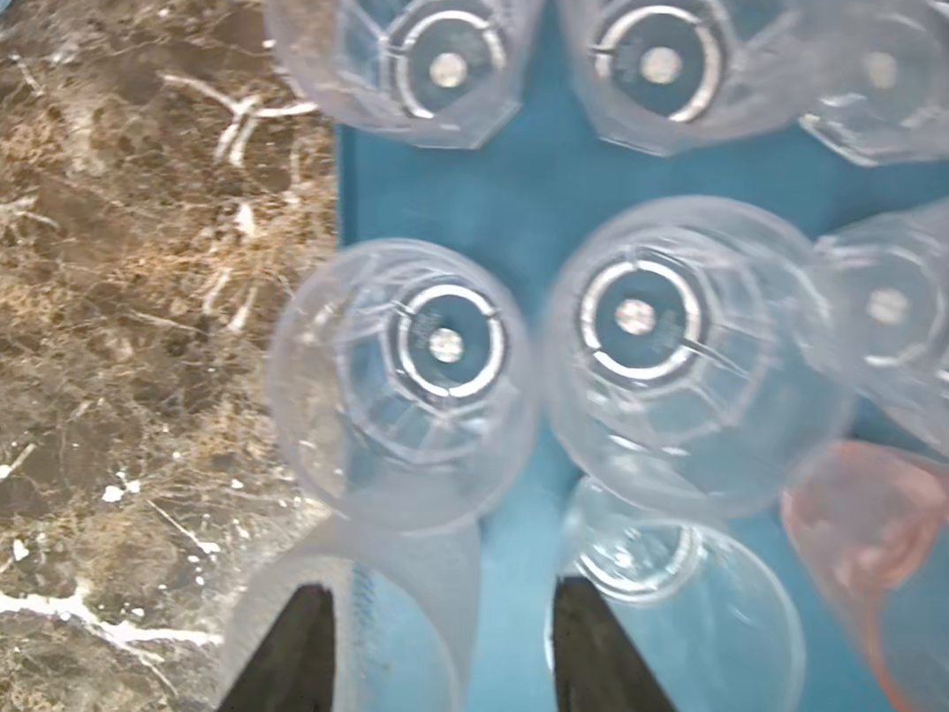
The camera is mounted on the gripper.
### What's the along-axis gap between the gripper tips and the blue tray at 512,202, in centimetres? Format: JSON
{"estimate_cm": 18.2}

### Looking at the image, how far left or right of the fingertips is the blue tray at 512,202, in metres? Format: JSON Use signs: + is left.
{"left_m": -0.029}

